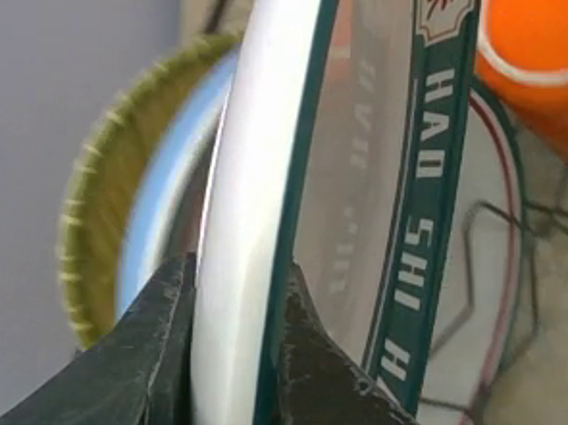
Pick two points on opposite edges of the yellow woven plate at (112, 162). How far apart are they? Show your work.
Real size ≈ 11.4 cm
Edge pixels: (65, 308), (181, 48)
Apparent size = √((181 - 65)² + (308 - 48)²) = 285 px
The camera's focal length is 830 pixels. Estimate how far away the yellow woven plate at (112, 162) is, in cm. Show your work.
Depth = focal length × real size / apparent size = 830 × 11.4 / 285 = 33.2 cm
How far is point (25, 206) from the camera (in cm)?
47.8
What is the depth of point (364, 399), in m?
0.085
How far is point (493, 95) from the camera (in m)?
0.323
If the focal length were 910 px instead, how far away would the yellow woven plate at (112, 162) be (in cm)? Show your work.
Depth = focal length × real size / apparent size = 910 × 11.4 / 285 = 36.4 cm
